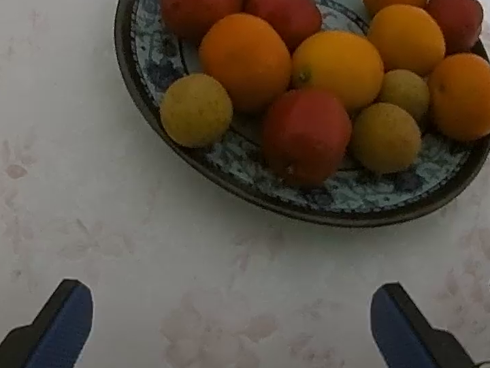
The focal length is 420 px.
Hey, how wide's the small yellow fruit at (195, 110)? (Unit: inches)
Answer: I'd say 0.9 in.
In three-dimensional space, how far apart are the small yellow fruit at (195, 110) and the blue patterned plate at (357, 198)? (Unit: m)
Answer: Close to 0.066 m.
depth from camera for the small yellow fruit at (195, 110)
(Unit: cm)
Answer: Approximately 12.7 cm.
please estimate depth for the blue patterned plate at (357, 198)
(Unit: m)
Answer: 0.146 m, roughly.
